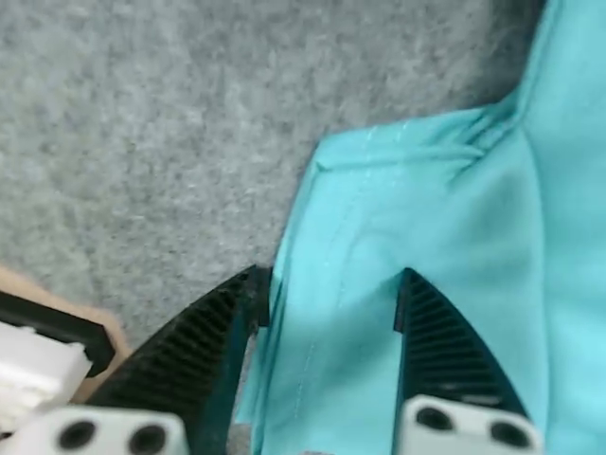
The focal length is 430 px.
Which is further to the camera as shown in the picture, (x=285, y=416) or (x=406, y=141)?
(x=285, y=416)

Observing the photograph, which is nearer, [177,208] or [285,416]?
[177,208]

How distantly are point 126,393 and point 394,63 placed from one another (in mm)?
86

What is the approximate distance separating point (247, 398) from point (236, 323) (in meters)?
0.045

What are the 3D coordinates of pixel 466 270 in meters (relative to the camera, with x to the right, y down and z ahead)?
(0.044, 0.013, 0.112)

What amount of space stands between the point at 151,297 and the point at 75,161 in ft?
0.145

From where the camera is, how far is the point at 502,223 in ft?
0.347

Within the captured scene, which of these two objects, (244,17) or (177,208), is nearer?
(244,17)

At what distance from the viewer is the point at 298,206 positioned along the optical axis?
110 mm

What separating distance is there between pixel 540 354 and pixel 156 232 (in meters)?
0.111

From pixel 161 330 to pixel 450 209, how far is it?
0.075 metres

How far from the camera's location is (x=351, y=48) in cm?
9.1

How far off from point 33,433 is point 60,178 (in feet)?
0.203

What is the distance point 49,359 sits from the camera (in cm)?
12.7

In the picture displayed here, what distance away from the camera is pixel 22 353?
0.126m

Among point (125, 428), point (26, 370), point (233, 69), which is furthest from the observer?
point (26, 370)

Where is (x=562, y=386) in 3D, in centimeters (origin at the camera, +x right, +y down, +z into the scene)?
(7.7, 4.8, 12.5)

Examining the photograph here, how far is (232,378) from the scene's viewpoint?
10.1cm

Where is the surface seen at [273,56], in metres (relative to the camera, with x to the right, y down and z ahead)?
(-0.005, -0.036, 0.093)

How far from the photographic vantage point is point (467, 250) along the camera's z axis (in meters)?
0.110

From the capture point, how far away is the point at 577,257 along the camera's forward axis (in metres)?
0.106

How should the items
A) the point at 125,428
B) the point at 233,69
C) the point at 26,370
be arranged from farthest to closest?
the point at 26,370 > the point at 233,69 > the point at 125,428

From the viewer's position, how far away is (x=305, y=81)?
0.095 m
